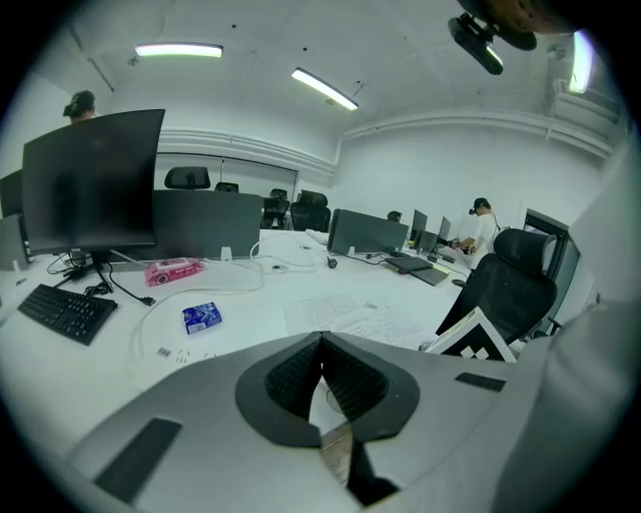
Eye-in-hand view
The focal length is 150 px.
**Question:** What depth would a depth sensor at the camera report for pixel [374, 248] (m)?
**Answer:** ~1.00 m

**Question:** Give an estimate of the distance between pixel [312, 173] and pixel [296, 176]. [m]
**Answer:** ~0.43 m

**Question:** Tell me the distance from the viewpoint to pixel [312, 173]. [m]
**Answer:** ~3.63 m

